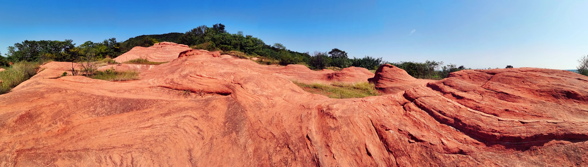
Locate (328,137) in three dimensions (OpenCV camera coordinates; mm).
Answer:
(648, 1003, 3451)

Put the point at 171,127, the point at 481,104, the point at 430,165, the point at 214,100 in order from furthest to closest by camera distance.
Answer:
1. the point at 214,100
2. the point at 171,127
3. the point at 481,104
4. the point at 430,165

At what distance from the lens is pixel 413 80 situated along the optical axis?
46.1 ft

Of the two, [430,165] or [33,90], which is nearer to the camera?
[430,165]

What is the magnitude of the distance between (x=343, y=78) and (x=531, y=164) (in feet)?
47.8

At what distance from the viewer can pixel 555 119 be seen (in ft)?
8.59

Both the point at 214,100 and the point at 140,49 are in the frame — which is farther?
the point at 140,49

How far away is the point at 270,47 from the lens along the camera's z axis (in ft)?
198

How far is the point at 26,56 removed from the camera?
2430 cm

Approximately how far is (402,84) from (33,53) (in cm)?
4529

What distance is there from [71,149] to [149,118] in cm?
126

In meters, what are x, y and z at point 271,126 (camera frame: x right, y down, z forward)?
(-0.50, 0.97, 4.17)

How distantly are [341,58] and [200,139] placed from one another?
44.4 m

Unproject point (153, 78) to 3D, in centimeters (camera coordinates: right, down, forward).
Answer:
(-525, -19, 694)

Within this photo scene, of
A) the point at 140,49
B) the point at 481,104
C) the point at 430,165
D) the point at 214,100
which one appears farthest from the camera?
the point at 140,49

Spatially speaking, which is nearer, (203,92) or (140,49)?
(203,92)

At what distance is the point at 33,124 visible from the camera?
374 centimetres

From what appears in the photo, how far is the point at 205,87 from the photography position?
6219mm

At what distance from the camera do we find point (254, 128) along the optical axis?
168 inches

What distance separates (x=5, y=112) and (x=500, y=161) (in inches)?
341

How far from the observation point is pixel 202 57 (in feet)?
43.2

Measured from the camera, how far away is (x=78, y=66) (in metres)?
10.7

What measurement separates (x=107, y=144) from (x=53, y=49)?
40.2 metres
